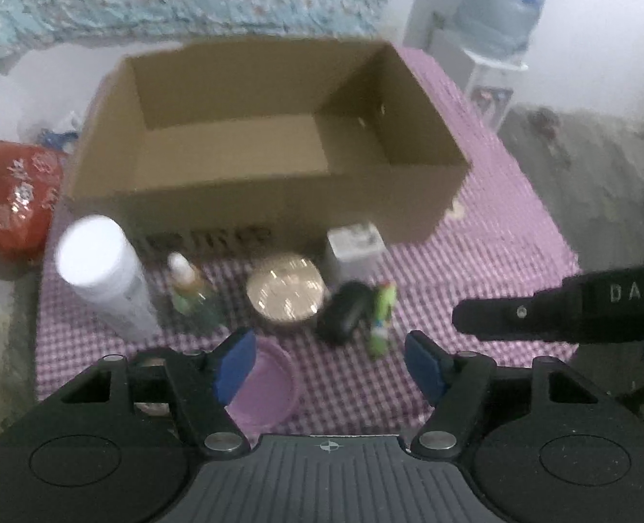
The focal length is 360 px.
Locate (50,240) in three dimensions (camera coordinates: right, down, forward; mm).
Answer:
(-281, -19, 299)

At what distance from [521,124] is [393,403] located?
4.861 feet

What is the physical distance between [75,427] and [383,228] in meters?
0.276

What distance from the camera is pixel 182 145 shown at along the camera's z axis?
1.238ft

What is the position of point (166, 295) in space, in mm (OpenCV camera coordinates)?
(-131, 29, 287)

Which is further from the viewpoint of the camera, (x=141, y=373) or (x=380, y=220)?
(x=380, y=220)

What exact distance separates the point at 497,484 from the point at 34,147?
40.85 inches

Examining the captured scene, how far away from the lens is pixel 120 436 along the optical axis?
5.8 centimetres

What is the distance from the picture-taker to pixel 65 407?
6.3cm

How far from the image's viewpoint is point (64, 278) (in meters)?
0.178

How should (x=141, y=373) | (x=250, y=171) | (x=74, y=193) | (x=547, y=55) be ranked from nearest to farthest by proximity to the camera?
(x=141, y=373) → (x=74, y=193) → (x=250, y=171) → (x=547, y=55)

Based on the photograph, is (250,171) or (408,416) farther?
(250,171)

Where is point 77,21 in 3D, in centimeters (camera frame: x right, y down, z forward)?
(-65.5, -62.5, 63.5)

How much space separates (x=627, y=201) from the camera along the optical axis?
1.188m

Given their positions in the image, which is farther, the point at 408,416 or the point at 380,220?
the point at 380,220

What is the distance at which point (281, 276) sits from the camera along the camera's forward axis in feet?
0.864

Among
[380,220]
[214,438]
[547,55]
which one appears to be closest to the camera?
[214,438]

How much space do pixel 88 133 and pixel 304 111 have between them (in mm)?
263

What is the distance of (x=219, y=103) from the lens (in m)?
0.382

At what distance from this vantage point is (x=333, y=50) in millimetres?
353

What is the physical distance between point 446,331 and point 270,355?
150mm

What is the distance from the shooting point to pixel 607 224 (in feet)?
3.524

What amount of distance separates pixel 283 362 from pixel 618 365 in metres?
1.091
